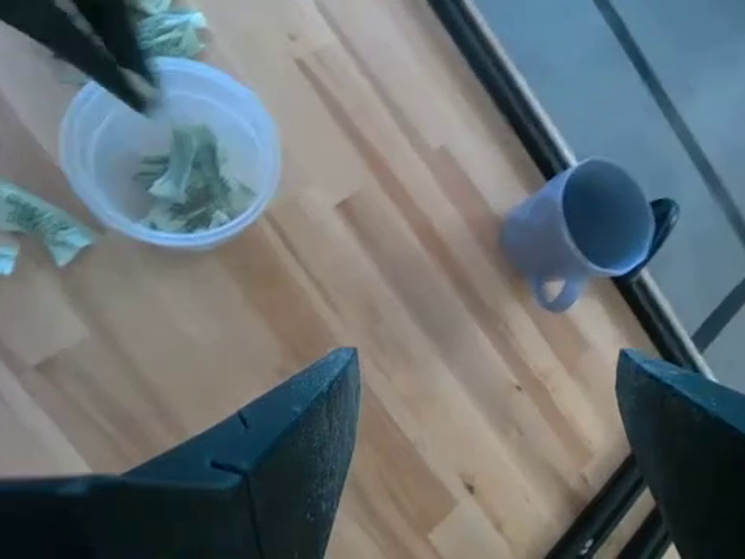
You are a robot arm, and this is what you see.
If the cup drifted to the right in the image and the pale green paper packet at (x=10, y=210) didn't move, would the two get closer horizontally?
no
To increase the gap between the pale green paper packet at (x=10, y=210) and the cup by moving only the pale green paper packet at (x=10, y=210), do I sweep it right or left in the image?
left
